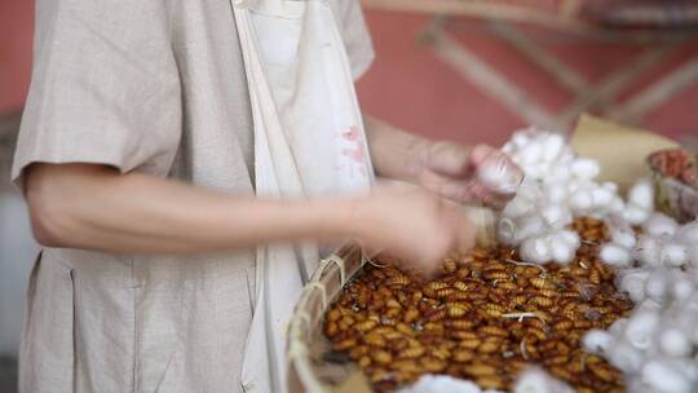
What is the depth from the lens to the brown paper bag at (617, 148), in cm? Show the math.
Opposite edges: (569, 137), (650, 173)
Real span across the view ≈ 19.5 cm
Span in pixels = √((650 − 569)² + (173 − 137)²) = 89 px
Focal length ≈ 770 px
Distance = focal length × real span / span in pixels = 770 × 19.5 / 89 = 168.7 cm
